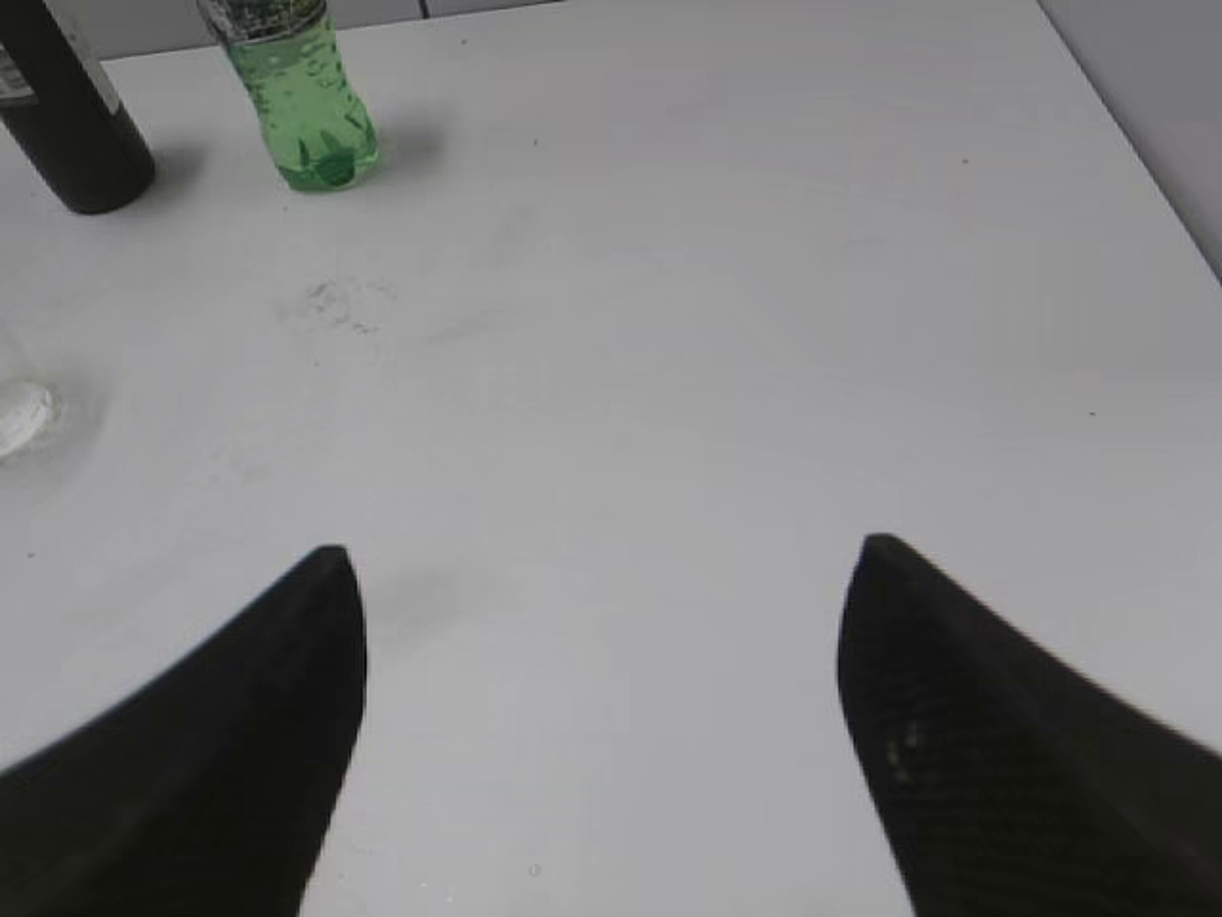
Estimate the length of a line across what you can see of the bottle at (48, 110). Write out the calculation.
Real size ≈ 5.7 cm
Endpoints: (13, 132), (106, 76)
Size in pixels = √((106 - 13)² + (132 - 76)²) = 109 px
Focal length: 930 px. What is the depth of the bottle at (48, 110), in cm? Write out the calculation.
Depth = focal length · real size / size in pixels = 930 · 5.7 / 109 = 48.6 cm
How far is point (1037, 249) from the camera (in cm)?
46.0
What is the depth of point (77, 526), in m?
0.414
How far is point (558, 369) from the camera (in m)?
0.443
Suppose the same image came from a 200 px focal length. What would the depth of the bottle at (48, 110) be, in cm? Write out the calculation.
Depth = focal length · real size / size in pixels = 200 · 5.7 / 109 = 10.5 cm
